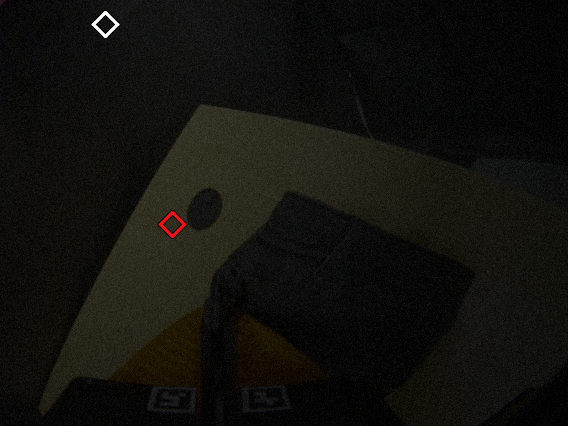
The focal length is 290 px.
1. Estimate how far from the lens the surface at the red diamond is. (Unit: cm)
About 33.3 cm.
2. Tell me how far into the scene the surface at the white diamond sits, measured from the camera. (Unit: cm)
About 22.9 cm.
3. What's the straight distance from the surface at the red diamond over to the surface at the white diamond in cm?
About 33.1 cm.
